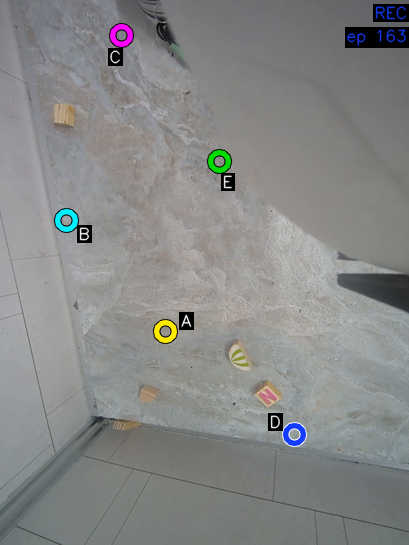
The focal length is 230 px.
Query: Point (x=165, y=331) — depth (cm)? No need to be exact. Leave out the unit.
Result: 43
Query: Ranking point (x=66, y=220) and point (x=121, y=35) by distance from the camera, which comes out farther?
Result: point (x=66, y=220)
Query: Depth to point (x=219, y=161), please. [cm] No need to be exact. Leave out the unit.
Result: 35
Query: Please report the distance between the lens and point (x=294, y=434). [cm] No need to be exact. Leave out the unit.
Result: 39
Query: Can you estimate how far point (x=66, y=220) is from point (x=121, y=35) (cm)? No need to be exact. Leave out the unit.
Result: 32
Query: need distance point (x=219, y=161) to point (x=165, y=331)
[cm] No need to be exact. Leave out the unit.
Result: 31
